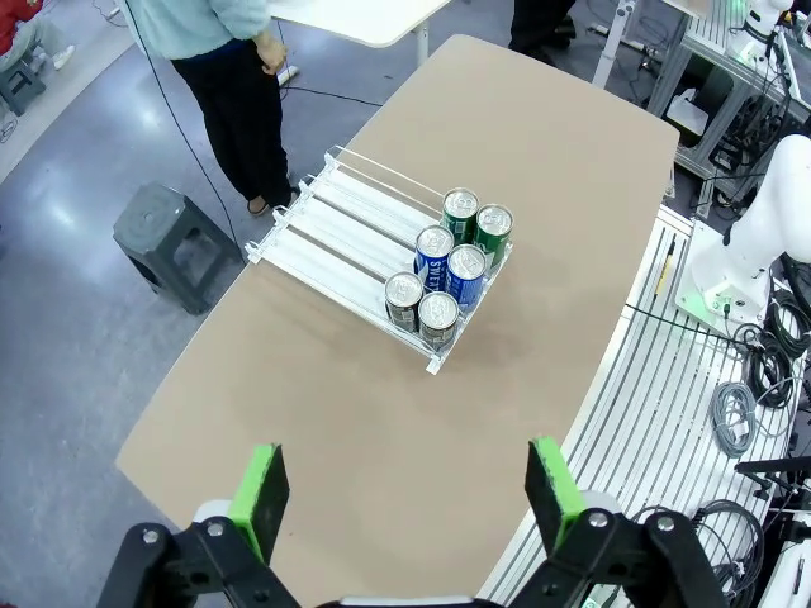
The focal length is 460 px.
- the black aluminium drink can seen at [403, 285] width, estimated: 0.043 m
- the blue-and-white can seen at [435, 241] distance from the black aluminium drink can seen at [403, 285]: 0.073 m
